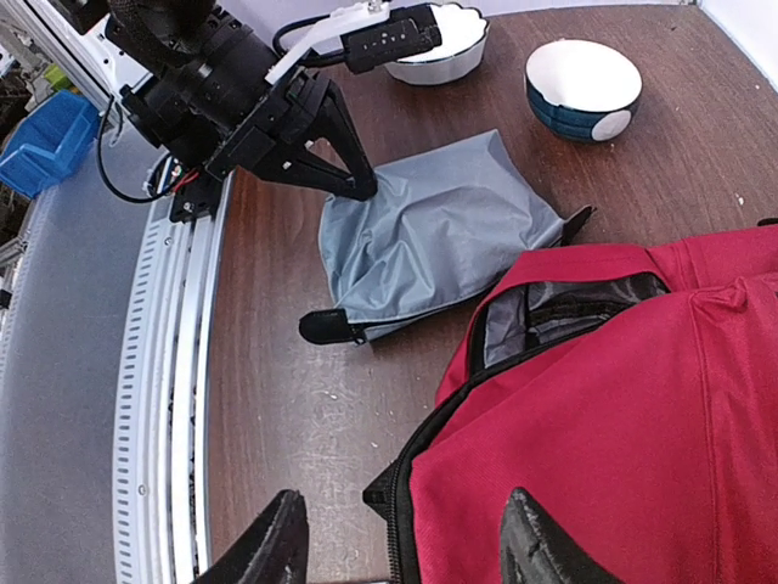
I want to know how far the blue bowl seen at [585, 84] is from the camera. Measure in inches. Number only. 13.9
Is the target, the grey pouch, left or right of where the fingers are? right
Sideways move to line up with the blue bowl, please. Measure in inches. right 7.5
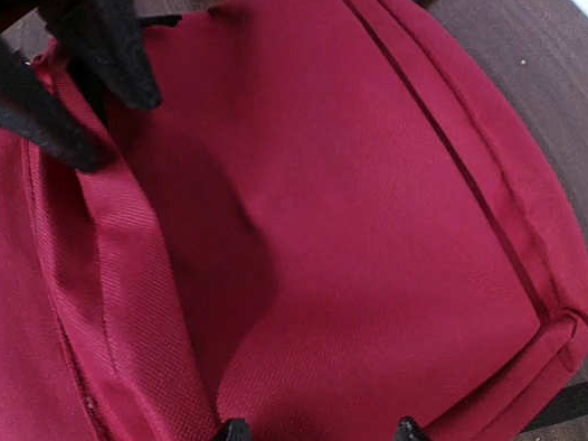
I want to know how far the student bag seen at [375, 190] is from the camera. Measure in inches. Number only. 6.6
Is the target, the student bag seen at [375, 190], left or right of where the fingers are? right
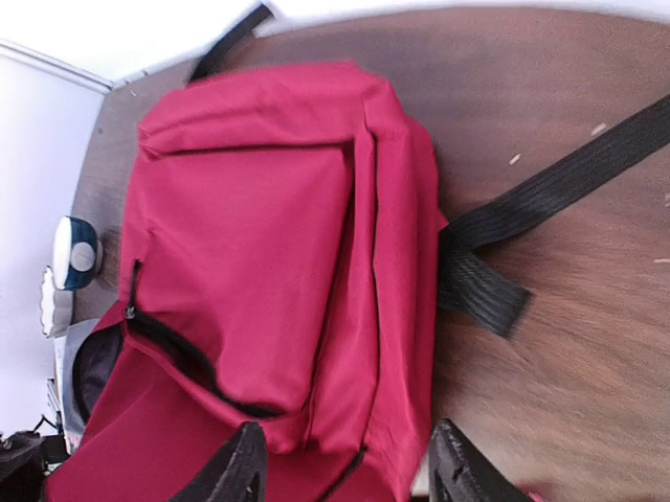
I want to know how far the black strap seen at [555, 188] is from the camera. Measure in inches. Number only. 6.9
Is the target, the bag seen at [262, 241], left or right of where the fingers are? left
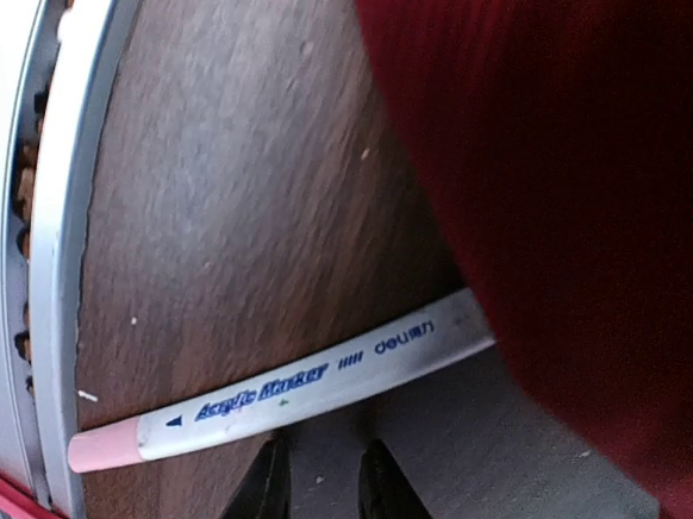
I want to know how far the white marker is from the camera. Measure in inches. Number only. 3.2
